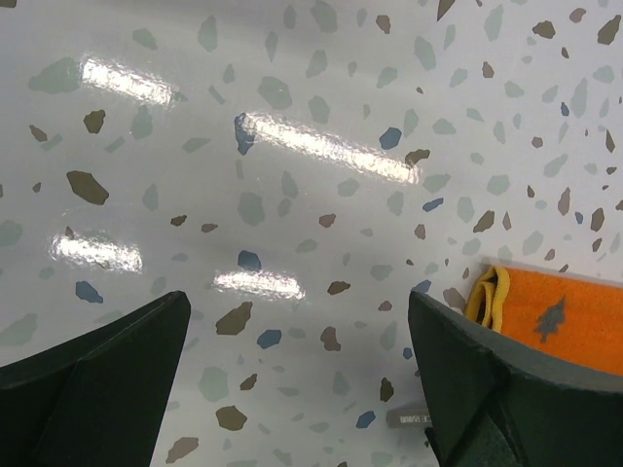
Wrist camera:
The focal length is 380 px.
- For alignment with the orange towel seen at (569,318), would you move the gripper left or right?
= right
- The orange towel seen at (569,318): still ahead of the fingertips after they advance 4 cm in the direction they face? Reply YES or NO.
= YES
